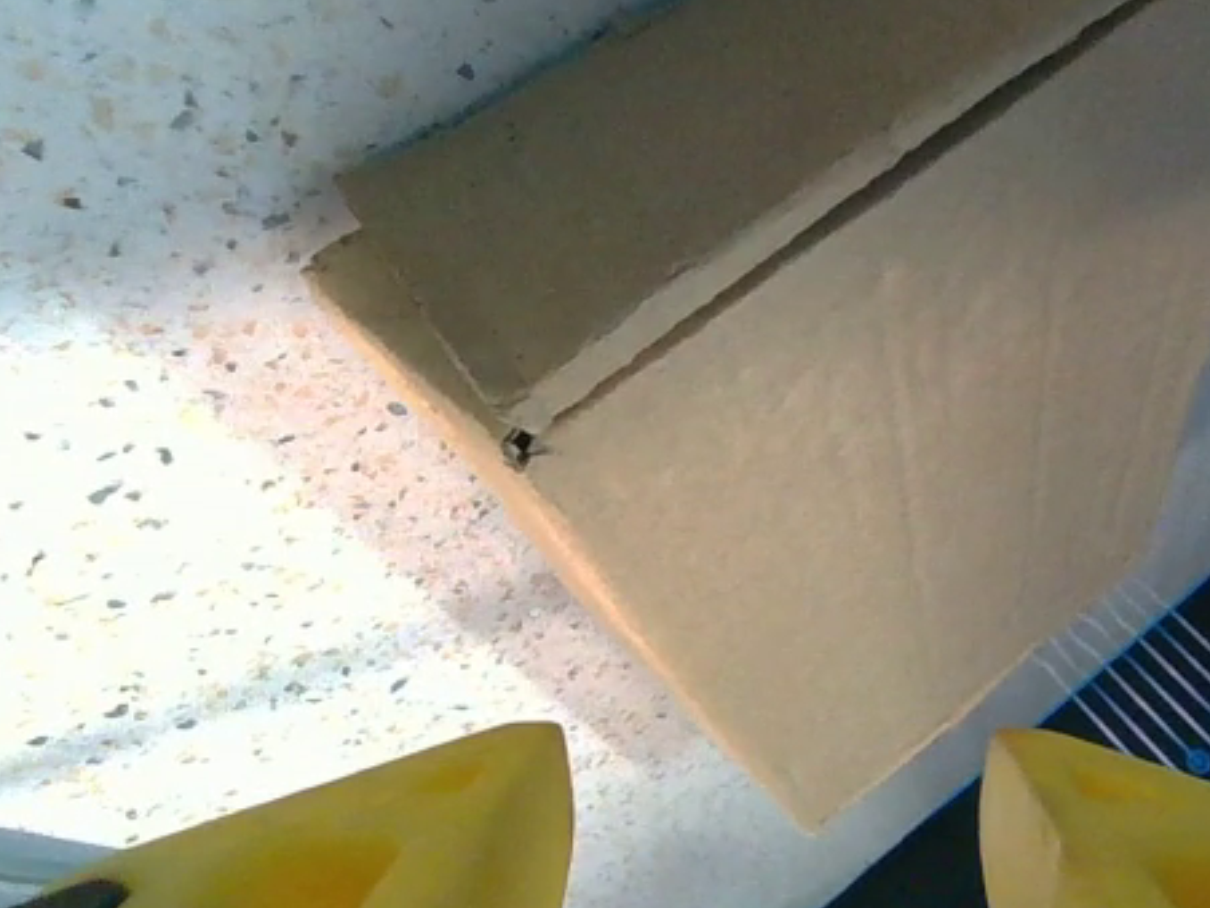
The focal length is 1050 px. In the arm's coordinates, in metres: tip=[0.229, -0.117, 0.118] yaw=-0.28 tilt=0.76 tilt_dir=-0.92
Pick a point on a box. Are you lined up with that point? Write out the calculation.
Box: pixel (809, 301)
Going straight down, the gripper lands at: (398, 278)
Gap right in the picture: about 0.049 m
Gap up in the picture: about -0.015 m
Picture right, in the arm's axes = (cos(yaw), sin(yaw)) = (cos(-0.28), sin(-0.28)) = (0.961, -0.276)
Picture up, in the arm's axes = (-sin(yaw), cos(yaw)) = (0.276, 0.961)
Move = gap right * picture right + gap up * picture up = 0.049 * (0.961, -0.276) + (-0.015) * (0.276, 0.961) = (0.043, -0.028) m
Goal = tip + move = (0.229, -0.117) + (0.043, -0.028) = (0.272, -0.145) m
Length of the move = sqrt(0.043^2 + (-0.028)^2) = 0.051 m
Lined up (within 0.02 m)? 0.051 >= 0.02, so no
